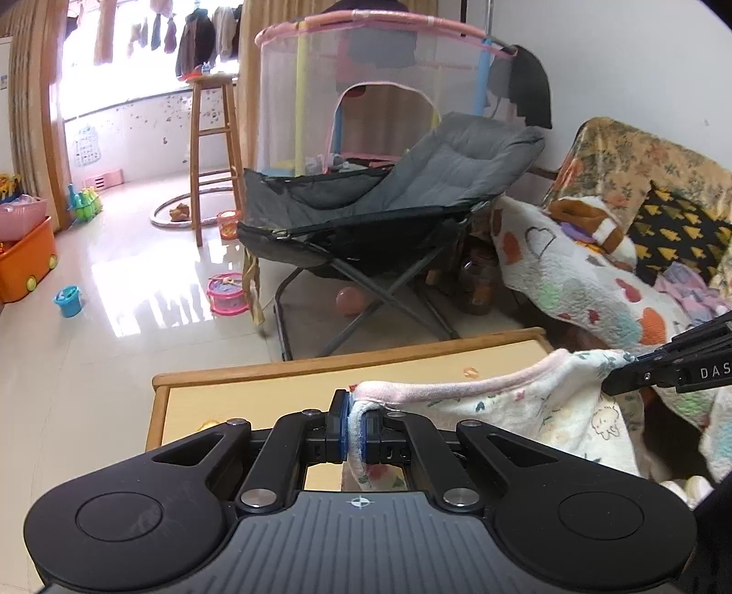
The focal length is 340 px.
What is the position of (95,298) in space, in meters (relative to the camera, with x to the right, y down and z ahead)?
(-1.441, -0.070, 1.411)

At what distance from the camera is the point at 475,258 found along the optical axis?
140.2 cm

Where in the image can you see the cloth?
(526, 407)

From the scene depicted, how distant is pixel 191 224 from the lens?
2.142 meters

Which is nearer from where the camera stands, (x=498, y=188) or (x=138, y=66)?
(x=498, y=188)

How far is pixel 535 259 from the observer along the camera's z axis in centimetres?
111.6

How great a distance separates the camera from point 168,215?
2.363 meters

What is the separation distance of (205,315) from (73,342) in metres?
0.692

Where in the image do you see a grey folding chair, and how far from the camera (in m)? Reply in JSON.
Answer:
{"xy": [389, 215], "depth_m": 0.819}

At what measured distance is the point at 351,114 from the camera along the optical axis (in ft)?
8.468

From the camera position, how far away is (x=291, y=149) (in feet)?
4.777

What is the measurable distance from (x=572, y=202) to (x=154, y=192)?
146.95 inches

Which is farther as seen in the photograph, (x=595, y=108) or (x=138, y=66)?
(x=138, y=66)

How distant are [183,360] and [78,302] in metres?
0.840

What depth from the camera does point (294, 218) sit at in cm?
115.0

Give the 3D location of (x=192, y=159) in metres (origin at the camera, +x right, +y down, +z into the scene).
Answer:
(-0.992, -0.882, 1.655)

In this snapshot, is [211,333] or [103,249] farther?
[103,249]

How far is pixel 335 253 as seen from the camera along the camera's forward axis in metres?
0.808

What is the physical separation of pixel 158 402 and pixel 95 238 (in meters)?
2.679

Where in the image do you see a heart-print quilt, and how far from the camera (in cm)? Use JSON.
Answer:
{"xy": [586, 274], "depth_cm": 92.5}
